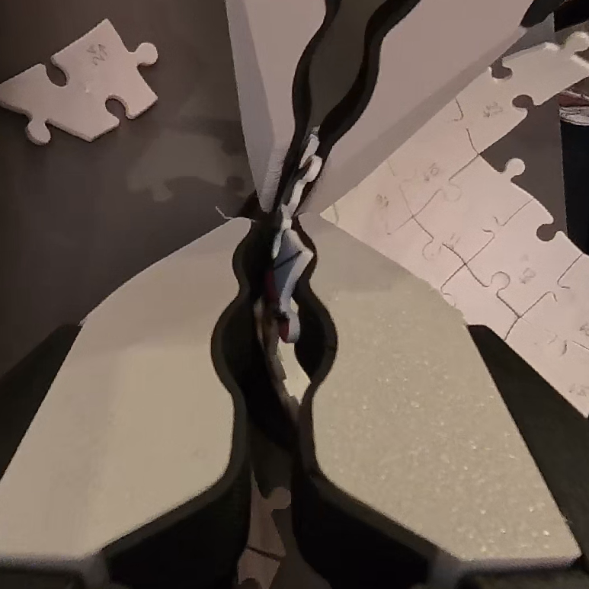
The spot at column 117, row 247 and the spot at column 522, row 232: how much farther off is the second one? Depth difference is 2.0 inches.
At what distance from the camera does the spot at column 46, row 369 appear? Depth: 3.4 inches.
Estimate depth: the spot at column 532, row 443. The spot at column 532, row 443 sits about 3.0 inches away.
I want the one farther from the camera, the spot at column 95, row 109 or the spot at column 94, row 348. The spot at column 95, row 109.
